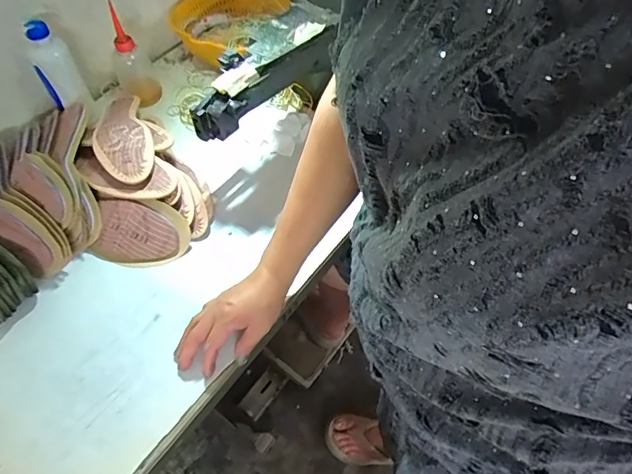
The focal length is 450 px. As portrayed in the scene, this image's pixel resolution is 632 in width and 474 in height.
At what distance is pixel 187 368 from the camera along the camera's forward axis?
545 millimetres

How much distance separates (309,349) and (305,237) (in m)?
0.816

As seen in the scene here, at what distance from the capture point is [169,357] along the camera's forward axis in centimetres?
57.5

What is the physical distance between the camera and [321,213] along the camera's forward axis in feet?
1.706

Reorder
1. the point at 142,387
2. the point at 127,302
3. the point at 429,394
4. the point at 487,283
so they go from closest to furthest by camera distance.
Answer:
1. the point at 487,283
2. the point at 429,394
3. the point at 142,387
4. the point at 127,302

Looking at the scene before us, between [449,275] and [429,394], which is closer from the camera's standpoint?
[449,275]

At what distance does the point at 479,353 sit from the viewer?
196 millimetres

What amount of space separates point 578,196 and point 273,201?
0.575 metres

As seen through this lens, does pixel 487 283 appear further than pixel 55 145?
No

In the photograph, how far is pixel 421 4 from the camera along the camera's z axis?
0.752ft

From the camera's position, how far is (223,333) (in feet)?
1.742

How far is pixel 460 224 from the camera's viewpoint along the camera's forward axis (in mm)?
184

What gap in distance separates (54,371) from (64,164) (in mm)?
285

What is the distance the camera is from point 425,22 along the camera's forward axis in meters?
0.227

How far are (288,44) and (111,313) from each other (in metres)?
0.433

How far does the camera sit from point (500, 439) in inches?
12.08

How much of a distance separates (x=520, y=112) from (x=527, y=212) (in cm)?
4.1

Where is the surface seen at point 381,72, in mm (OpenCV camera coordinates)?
(37, -93, 252)

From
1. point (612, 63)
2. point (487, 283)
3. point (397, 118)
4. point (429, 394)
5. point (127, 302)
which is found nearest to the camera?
point (612, 63)

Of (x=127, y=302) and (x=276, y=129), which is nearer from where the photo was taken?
(x=127, y=302)

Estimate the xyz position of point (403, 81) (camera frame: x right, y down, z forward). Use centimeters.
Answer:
(4.5, -8.1, 23.2)

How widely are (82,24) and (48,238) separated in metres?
0.373

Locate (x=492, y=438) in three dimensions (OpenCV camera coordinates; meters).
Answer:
(0.122, 0.140, 0.312)
